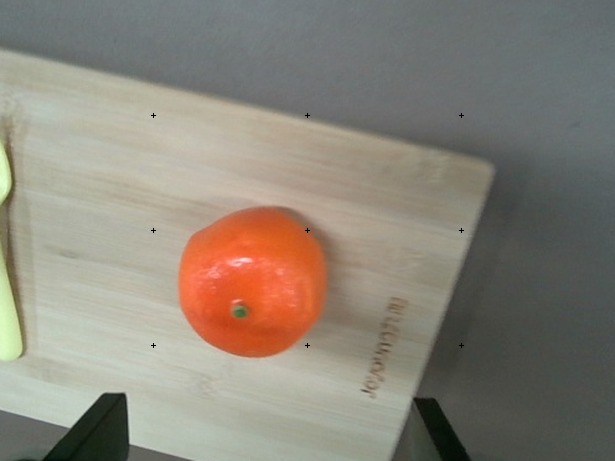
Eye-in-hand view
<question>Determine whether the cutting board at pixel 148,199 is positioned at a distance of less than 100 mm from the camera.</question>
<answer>no</answer>
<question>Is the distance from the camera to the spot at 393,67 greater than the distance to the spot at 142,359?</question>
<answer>no</answer>
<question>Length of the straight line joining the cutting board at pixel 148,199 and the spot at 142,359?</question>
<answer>107 mm</answer>
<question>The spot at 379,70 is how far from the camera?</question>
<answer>252 mm</answer>
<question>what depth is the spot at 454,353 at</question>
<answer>295 mm</answer>
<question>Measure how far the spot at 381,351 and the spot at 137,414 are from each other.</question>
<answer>169 mm</answer>
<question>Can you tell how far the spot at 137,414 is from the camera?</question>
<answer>317 mm</answer>
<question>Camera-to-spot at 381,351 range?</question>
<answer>288 mm</answer>
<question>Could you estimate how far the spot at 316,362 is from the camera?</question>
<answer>294 mm</answer>
